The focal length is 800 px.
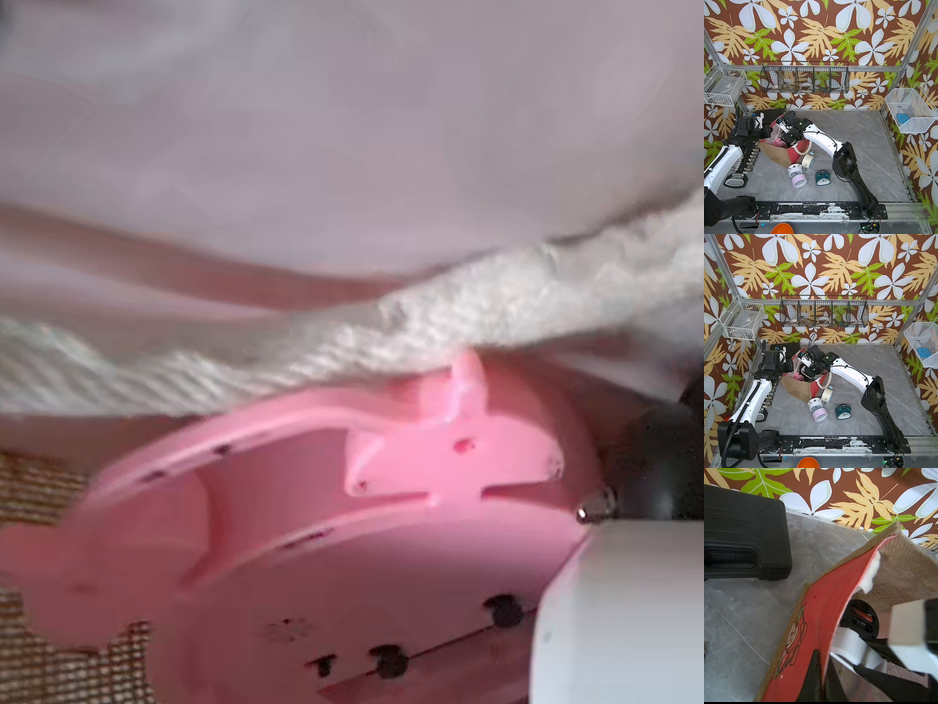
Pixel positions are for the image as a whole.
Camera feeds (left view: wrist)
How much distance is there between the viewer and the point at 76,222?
0.09 meters

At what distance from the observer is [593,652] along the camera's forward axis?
73 millimetres

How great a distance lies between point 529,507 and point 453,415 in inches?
1.10

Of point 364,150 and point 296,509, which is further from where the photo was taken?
point 296,509

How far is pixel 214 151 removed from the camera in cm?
8.2

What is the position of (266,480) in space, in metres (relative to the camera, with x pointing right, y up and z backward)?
(-0.013, -0.020, -0.145)

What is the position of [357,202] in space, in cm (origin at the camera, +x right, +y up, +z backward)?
(0.2, 1.4, -9.1)

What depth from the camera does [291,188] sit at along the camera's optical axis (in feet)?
0.29

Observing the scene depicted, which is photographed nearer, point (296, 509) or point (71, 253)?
point (71, 253)

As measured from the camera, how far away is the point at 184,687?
0.580 ft

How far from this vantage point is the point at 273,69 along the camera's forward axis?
0.07 metres

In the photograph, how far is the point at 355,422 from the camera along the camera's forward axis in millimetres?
123

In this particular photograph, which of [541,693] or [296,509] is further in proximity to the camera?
[296,509]

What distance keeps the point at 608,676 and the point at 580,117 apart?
0.05 m

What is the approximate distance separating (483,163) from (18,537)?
103mm

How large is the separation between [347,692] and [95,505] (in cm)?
8.3

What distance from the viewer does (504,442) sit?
0.13 metres
